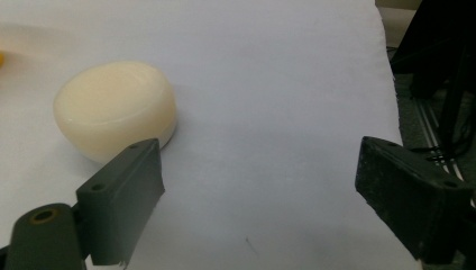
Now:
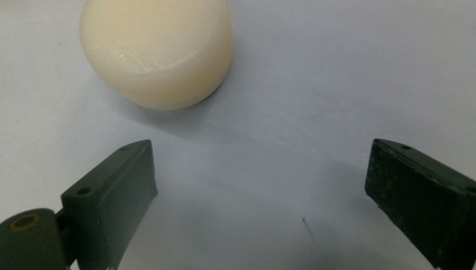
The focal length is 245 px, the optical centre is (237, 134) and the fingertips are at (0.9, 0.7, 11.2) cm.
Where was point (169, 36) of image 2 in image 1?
[124, 100]
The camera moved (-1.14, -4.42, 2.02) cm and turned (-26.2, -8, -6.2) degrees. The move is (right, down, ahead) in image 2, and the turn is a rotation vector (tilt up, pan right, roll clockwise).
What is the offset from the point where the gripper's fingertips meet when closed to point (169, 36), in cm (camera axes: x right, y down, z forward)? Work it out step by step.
In image 1: (124, 100)
Lens distortion: small
With the camera's turn undone = (124, 100) rotated by (26.2, 8, 6.2) degrees = (157, -39)
Parallax in y = -39 − 36 = -75 px
Pixels from centre = -39 − 134 = -173 px
Depth = (focal length × move down − pixels from centre × move ahead) / parallax = (245 × (-4.42) − (-173) × 2.02) / (-75) = (-1082.9 − (-349.46)) / (-75) = -733.44 / (-75) = 9.8 cm
Right of the camera = (x − centre x) × depth / focal length = (169 − 237) × 9.8 / 245 = -2.7 cm
Down from the camera = (y − centre y) × depth / focal length = (36 − 134) × 9.8 / 245 = -3.9 cm
Offset = (right, down, depth) − fingertips = (-2.7, -3.9, 9.8) − (0.9, 0.7, 11.2) = (-3.6, -4.6, -1.4) cm
If I closed now, would that point be between the fingertips? no
